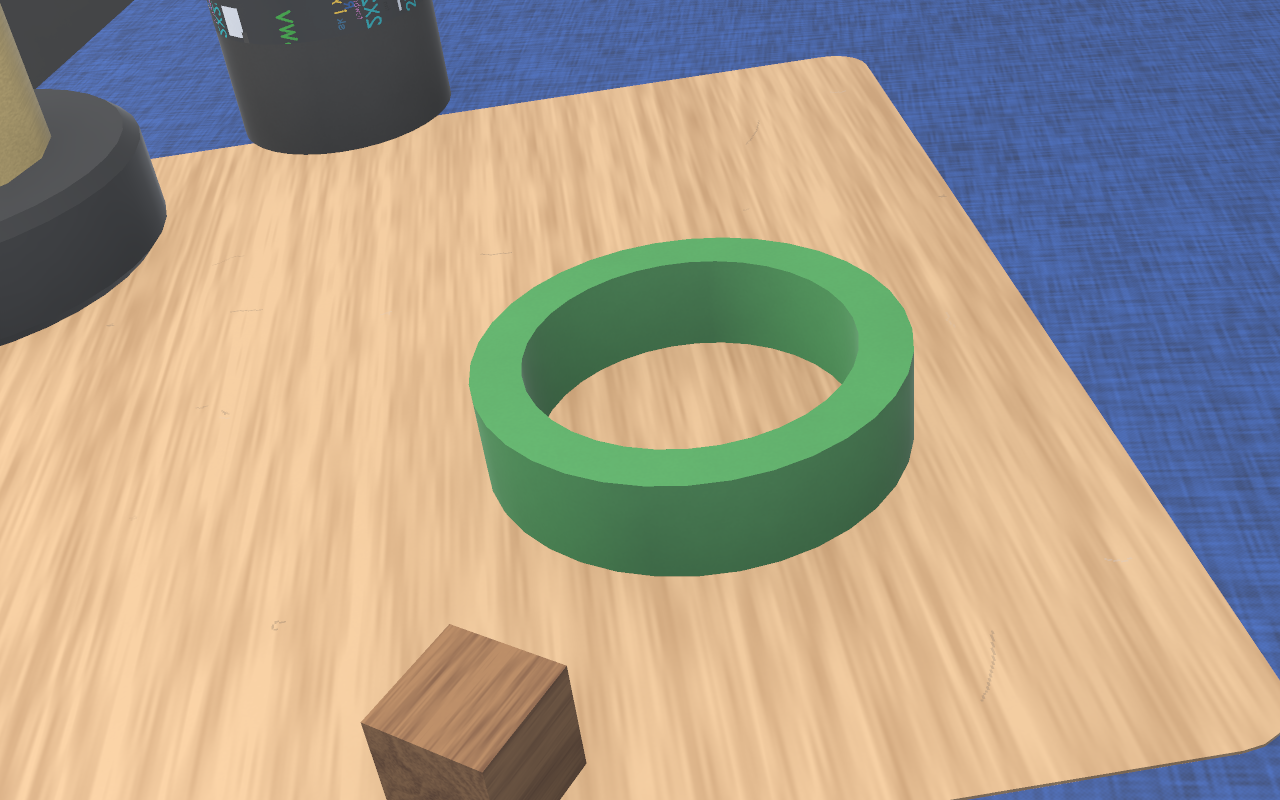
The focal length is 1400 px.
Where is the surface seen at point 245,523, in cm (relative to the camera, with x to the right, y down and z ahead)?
(-9.0, 2.8, 31.9)

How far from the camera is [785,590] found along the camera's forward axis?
0.281 meters

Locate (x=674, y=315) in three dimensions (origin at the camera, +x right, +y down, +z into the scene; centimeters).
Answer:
(0.9, -2.1, 35.3)

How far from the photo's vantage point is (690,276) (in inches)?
13.67

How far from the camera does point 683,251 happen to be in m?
0.350

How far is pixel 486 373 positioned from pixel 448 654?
3.48 inches

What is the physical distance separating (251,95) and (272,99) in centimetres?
1.0

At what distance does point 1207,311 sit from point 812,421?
0.124 metres

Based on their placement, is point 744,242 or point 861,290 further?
point 744,242

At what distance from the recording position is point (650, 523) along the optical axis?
280mm

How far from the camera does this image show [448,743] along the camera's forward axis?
0.225 metres

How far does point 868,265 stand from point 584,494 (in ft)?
0.444

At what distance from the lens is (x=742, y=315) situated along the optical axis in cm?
35.1

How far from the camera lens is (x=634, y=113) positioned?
1.580 feet

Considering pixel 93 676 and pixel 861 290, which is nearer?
pixel 93 676

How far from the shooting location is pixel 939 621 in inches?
10.59

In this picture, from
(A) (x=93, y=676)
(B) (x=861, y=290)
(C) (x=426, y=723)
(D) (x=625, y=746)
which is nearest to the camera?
(C) (x=426, y=723)

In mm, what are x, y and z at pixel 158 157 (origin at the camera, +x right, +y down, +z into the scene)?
(-172, -87, 499)

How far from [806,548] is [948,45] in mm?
275

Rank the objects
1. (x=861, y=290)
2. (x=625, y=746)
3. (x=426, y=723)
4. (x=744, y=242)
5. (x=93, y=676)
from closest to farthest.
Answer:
1. (x=426, y=723)
2. (x=625, y=746)
3. (x=93, y=676)
4. (x=861, y=290)
5. (x=744, y=242)

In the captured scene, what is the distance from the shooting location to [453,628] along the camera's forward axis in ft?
0.809
